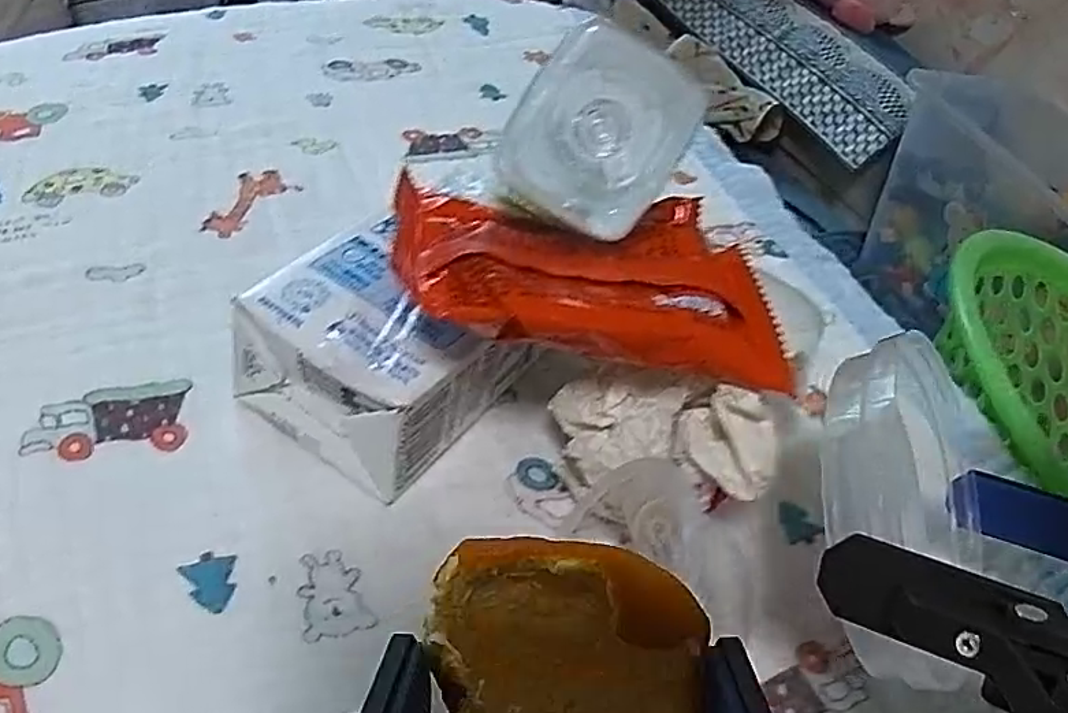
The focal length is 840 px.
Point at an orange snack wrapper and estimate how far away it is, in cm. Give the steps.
Location: (655, 299)
Endpoints: (395, 230), (765, 302)
Span in pixels = √((765 − 395)² + (302 − 230)²) = 377 px
Actual span ≈ 10.5 cm
Depth = focal length × actual span ÷ span in pixels = 840 × 10.5 ÷ 377 = 23.4 cm
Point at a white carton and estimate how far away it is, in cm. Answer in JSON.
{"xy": [374, 385], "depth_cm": 21.5}
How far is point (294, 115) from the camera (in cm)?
37.2
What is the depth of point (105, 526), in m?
0.212
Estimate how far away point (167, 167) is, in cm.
32.5
